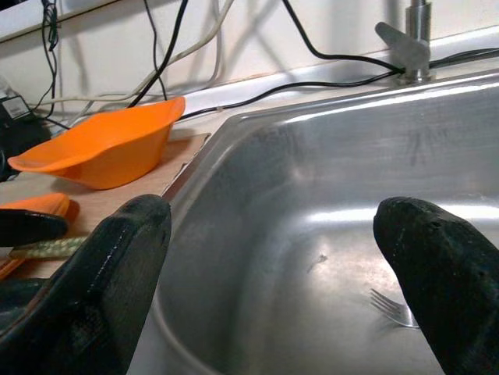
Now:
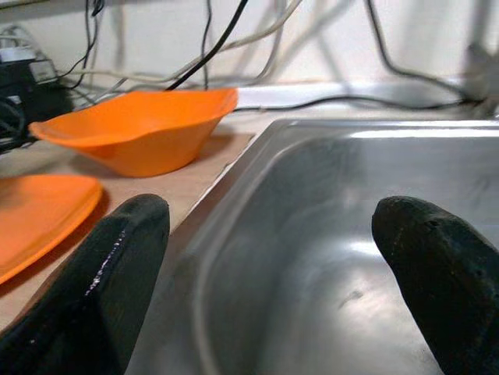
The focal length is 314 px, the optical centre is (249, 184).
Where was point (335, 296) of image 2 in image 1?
[304, 262]
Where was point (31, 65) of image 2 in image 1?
[4, 103]
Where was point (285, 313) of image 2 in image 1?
[260, 284]
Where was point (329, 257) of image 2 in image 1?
[297, 230]
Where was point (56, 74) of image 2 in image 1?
[29, 108]
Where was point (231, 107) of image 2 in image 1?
[179, 114]
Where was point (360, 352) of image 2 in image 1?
[326, 305]
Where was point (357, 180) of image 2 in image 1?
[308, 158]
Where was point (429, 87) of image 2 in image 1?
[361, 64]
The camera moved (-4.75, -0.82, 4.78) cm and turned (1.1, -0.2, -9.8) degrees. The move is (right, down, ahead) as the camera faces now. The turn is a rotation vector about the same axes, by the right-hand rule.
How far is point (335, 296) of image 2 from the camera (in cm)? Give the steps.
Match in image 1: (304, 262)
Lens distortion: small
Without the rotation = (304, 262) rotated by (-1.1, 0.2, 9.8) degrees = (291, 277)
Shift in x = 291 − 335 = -44 px
Pixels from centre = 291 − 249 = 42 px
Depth = (focal length × move right − pixels from centre × move ahead) ÷ shift = (314 × (-4.75) − 42 × 4.78) ÷ (-44) = (-1491.5 − 200.76) ÷ (-44) = -1692.26 ÷ (-44) = 38.5 cm
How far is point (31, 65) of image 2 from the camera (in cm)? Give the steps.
Match in image 1: (4, 103)
Lens distortion: small
Without the rotation = (4, 103) rotated by (-1.1, 0.2, 9.8) degrees = (24, 70)
Shift in x = 24 − 31 = -7 px, too small to triangulate
Depth by eye ≈ 54.3 cm
